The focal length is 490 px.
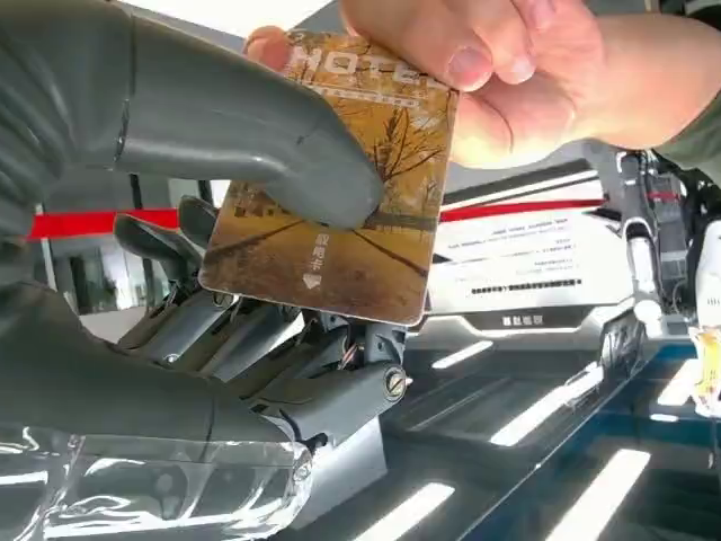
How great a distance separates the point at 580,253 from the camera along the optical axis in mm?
6728

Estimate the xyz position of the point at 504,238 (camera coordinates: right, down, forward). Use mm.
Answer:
(2159, -481, 7268)

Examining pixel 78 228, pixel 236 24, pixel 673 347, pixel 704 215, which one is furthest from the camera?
pixel 673 347

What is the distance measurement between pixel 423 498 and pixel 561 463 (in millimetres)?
1068

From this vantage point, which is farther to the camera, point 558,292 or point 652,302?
point 558,292

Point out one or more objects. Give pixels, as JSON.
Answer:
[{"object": "brown hotel card", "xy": [338, 249]}]

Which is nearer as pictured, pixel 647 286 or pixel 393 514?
pixel 647 286

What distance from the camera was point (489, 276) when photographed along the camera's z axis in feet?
24.283

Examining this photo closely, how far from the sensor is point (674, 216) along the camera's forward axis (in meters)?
1.664

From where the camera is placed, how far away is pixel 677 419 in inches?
133.21

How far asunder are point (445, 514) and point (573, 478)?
3.380 ft

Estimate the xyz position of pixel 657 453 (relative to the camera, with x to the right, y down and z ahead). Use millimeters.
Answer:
(2075, 1280, 3323)

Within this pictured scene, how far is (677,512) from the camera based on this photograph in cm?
277.0

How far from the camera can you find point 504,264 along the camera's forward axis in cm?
727.2

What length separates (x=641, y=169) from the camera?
1713 mm

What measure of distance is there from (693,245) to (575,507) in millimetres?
1850

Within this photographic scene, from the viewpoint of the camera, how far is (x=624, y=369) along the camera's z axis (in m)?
4.805

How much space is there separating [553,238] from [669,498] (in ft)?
14.770
